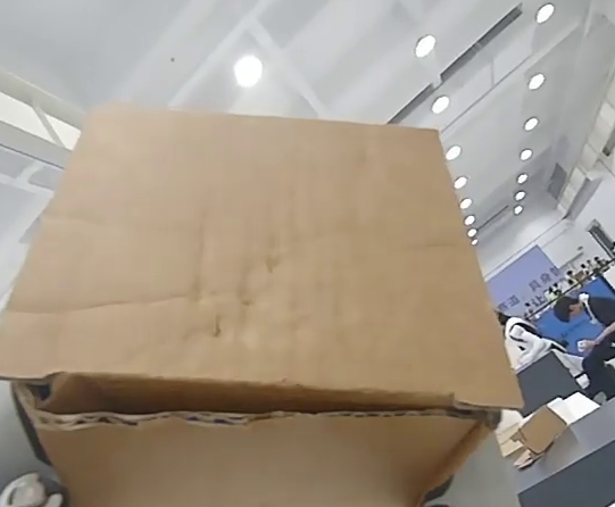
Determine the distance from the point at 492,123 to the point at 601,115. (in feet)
6.1 ft.
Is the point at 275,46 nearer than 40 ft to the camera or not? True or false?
True.
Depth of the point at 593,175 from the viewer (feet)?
28.3 ft.
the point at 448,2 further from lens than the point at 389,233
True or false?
True.
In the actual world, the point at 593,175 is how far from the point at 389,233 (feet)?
31.2 ft.
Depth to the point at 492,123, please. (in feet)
29.4 ft.
